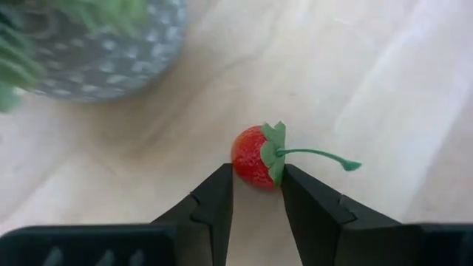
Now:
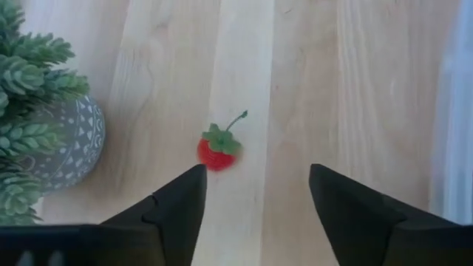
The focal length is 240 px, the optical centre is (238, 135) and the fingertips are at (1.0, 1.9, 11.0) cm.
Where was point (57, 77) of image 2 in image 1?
out of view
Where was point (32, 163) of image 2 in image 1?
[48, 31]
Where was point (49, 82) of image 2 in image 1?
out of view
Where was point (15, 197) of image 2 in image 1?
out of view
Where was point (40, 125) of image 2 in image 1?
out of view
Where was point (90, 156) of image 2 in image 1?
[136, 80]
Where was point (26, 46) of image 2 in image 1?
out of view
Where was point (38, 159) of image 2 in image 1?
[61, 30]
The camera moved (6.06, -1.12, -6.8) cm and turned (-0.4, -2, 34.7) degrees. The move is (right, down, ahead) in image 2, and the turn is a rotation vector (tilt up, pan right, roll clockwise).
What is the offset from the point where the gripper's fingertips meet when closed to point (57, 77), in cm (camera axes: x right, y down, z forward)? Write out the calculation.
Match in image 1: out of view, so can't triangulate
Estimated depth: about 13.0 cm
Right of the camera: about -10.0 cm
Down from the camera: about -3.1 cm
From the fingertips = (right, down, depth) - fingertips = (-10.0, -3.1, 13.0) - (1.0, 1.9, 11.0) = (-11.0, -5.0, 2.0) cm
If I closed now, would that point be between the fingertips? no
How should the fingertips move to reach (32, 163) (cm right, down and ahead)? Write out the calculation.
Match in image 1: (48, 31)
Lens distortion: small
Corrected for the turn = (48, 31) rotated by (0.4, 2, -34.7) degrees = (36, 153)
Shift in y = 153 - 163 = -10 px
Pixels from centre = 153 - 135 = 18 px
Depth = (focal length * move down - pixels from centre * move ahead) / shift = (240 * (-1.12) - 18 * (-6.8)) / (-10) = (-268.8 - (-122.4)) / (-10) = -146.4 / (-10) = 14.6 cm
Right of the camera: about -12.7 cm
Down from the camera: about 1.8 cm
From the fingertips = (right, down, depth) - fingertips = (-12.7, 1.8, 14.6) - (1.0, 1.9, 11.0) = (-13.7, -0.1, 3.6) cm
If I closed now, would that point be between the fingertips? no
